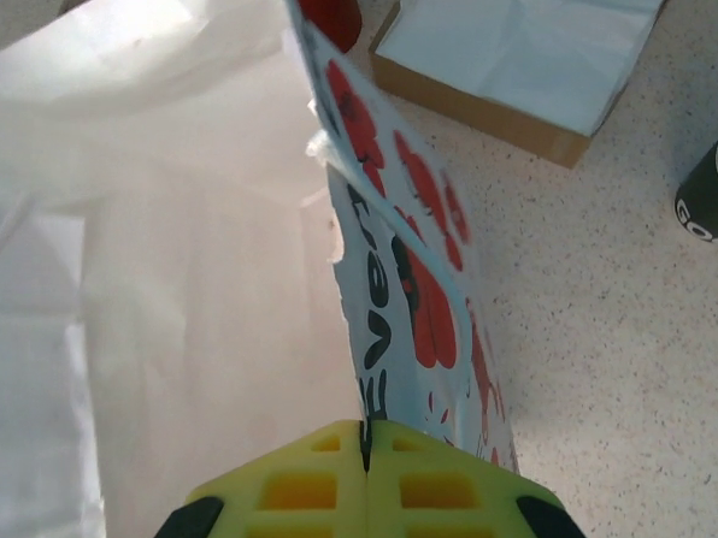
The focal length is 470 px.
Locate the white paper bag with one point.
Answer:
[154, 218]

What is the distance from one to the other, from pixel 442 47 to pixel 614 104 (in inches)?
6.08

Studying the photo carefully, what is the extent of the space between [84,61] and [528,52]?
36.3cm

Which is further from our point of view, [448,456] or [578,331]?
[578,331]

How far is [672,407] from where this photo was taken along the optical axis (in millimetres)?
363

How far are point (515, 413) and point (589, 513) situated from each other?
0.089 meters

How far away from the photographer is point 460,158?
44.1 centimetres

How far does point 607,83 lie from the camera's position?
1.271ft

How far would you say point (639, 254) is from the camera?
1.290 ft

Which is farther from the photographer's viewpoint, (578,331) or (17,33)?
(17,33)

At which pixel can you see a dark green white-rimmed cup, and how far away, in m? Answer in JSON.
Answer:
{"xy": [716, 193], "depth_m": 0.318}

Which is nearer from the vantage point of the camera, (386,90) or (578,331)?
(578,331)

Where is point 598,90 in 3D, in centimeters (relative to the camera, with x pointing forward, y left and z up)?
(38.6, -19.7, 14.7)

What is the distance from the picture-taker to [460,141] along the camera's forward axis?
44.5 cm

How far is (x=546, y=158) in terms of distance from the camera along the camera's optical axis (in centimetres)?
42.3

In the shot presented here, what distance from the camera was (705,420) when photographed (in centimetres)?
35.7

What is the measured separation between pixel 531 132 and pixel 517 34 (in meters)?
0.091

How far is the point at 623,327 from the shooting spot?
0.383 m

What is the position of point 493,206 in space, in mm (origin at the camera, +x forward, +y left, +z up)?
(426, -121, 57)
